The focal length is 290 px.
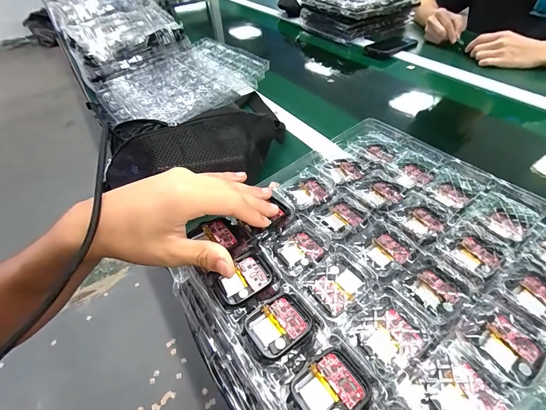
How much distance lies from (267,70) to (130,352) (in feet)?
3.230

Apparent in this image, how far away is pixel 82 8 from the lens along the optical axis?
0.814 meters

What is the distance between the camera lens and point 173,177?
236 mm

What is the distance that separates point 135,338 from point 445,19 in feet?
4.456

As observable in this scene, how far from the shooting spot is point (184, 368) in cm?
94.8

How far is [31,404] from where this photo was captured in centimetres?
87.2

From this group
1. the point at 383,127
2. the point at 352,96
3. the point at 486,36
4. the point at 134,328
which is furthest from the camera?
the point at 352,96

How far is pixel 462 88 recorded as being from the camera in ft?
2.980

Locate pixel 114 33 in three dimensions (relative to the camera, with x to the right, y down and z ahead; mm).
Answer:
(-375, -405, 693)

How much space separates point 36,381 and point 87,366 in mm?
142

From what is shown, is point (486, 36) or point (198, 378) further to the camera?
point (198, 378)

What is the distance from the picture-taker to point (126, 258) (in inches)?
9.23

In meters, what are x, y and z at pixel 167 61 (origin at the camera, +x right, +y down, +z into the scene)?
(-0.254, -0.345, 0.706)

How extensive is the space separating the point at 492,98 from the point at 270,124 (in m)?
0.841

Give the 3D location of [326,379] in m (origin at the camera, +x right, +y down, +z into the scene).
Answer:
(0.034, 0.110, 0.186)

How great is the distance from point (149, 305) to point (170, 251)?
1.001m

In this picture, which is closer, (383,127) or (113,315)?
(383,127)

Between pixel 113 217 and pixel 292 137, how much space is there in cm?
39.8

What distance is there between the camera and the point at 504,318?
20.6cm

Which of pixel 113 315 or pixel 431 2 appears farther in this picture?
pixel 113 315

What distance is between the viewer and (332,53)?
3.110 feet

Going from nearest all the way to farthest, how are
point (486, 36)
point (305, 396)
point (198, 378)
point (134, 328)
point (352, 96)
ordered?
point (305, 396) < point (486, 36) < point (198, 378) < point (134, 328) < point (352, 96)

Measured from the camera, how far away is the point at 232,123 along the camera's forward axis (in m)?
0.443
